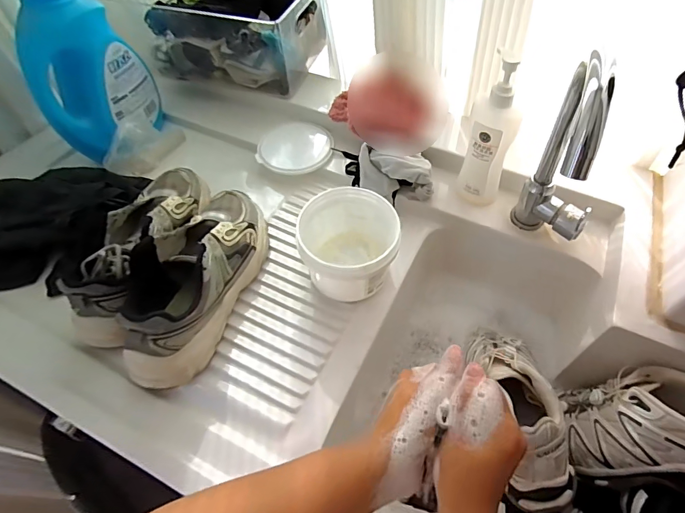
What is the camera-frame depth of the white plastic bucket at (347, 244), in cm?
50.8
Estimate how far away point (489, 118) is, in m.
0.511
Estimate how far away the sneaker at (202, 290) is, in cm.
47.7
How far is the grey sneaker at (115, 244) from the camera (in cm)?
50.1
